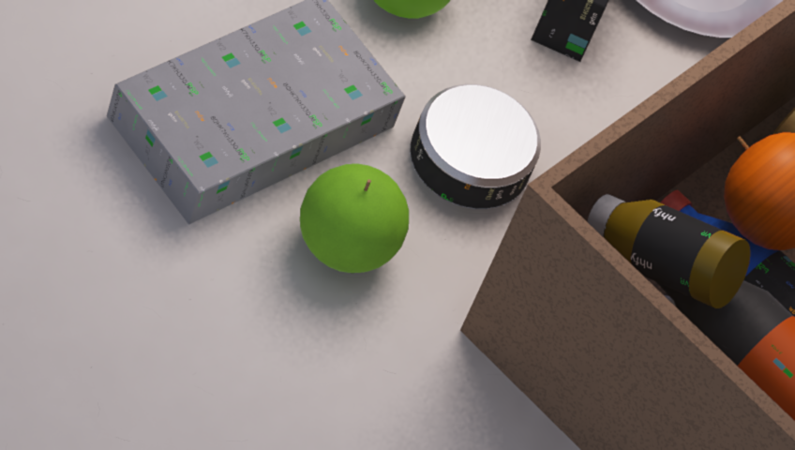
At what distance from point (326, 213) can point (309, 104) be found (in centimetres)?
10.1

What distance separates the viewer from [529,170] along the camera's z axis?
2081 millimetres

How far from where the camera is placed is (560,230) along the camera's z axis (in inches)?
74.75

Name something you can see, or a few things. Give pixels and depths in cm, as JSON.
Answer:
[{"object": "bottle", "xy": [674, 247], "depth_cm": 190.7}]

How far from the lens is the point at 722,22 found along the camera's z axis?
2.225 m

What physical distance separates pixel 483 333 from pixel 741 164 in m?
0.200

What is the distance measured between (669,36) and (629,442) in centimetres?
38.0

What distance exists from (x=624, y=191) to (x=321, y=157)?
0.206 meters

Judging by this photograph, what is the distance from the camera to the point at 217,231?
2034 millimetres

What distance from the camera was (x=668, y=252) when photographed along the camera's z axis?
6.261 ft

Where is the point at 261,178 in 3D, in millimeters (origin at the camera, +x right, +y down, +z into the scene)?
(-90, -31, 2045)

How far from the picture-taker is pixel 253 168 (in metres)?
2.024

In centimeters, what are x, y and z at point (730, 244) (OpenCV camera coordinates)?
(20.4, 1.2, 189.8)

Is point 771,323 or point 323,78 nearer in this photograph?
point 771,323

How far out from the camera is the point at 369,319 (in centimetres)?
202.3

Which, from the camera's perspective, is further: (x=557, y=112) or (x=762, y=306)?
(x=557, y=112)

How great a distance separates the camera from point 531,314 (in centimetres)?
196.7

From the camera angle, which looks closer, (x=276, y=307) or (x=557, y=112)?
(x=276, y=307)
